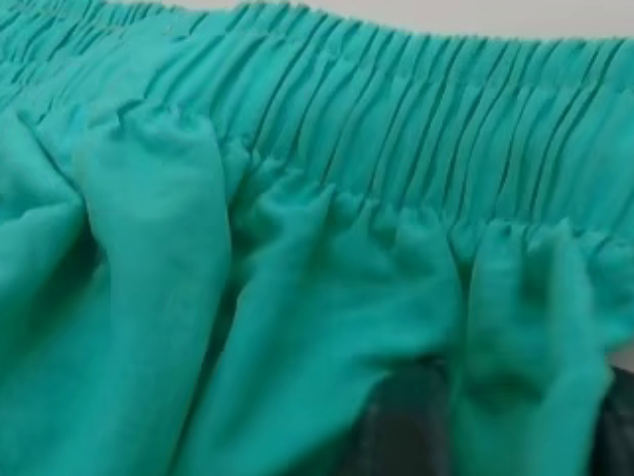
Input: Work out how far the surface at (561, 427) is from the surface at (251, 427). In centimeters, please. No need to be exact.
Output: ~4 cm.
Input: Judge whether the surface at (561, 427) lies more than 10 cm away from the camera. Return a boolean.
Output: False
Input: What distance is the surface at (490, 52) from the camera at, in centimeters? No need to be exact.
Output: ~11 cm.
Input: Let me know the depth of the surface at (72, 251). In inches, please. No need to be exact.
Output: ~4 in.
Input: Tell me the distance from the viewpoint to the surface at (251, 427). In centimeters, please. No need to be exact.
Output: ~9 cm.
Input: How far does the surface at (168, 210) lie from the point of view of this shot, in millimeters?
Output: ~99 mm.
